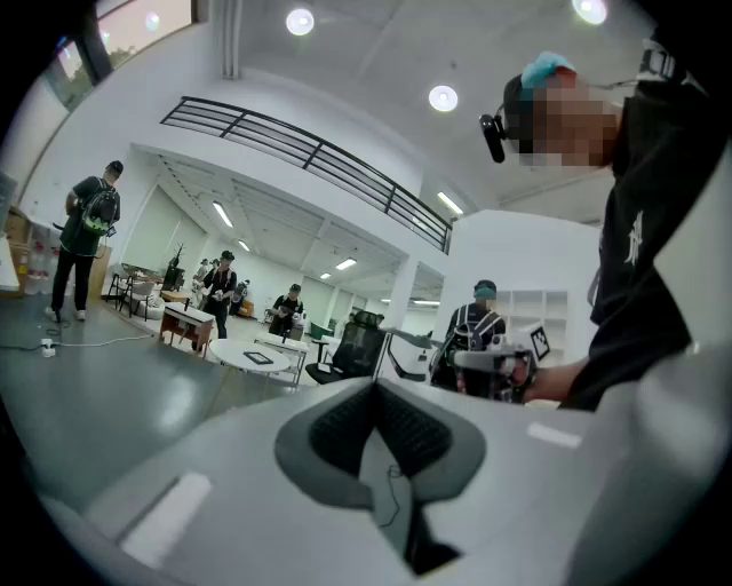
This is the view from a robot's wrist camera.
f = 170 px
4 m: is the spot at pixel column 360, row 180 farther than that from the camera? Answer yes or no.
No

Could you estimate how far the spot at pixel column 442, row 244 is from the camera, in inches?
Roughly 137.9 in from the viewpoint.

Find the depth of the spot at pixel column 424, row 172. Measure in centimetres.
Close to 371.1 cm.

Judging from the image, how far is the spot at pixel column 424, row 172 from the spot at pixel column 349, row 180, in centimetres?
The distance is about 232.0 cm.

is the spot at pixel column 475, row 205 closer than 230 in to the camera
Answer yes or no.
Yes

